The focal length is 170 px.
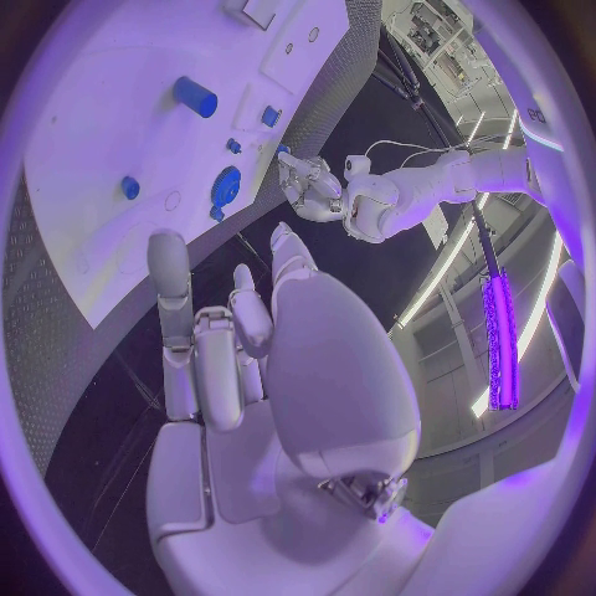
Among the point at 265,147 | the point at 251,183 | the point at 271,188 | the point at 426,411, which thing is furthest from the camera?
the point at 426,411

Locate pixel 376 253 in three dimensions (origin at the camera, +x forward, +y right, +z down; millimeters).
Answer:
(987, 547, -228)

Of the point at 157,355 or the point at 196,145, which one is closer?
the point at 196,145

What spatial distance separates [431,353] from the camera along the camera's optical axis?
2.008 metres

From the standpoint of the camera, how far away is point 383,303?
105.6cm

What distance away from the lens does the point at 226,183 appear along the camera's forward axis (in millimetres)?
225

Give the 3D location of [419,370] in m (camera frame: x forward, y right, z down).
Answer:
(2.046, 1.953, 0.898)

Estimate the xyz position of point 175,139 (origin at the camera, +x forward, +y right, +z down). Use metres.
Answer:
(0.108, -0.111, -0.121)

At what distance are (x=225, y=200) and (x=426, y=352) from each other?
2.949 m

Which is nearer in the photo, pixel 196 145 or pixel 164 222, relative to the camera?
pixel 196 145

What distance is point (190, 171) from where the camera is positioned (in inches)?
6.24

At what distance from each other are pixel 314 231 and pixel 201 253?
795 mm

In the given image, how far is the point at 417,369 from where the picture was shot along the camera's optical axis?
80.24 inches

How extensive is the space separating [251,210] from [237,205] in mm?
108

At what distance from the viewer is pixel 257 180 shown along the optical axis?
1.134 ft

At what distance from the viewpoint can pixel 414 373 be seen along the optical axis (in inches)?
77.87

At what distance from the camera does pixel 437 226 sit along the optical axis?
2.885 ft

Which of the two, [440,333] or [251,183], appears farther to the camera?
[440,333]

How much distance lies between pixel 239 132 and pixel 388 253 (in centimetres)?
106.1

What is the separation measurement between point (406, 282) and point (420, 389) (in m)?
1.937

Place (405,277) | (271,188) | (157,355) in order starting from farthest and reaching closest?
(405,277) → (157,355) → (271,188)

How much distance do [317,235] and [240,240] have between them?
0.498 meters

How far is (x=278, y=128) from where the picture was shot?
0.837 ft
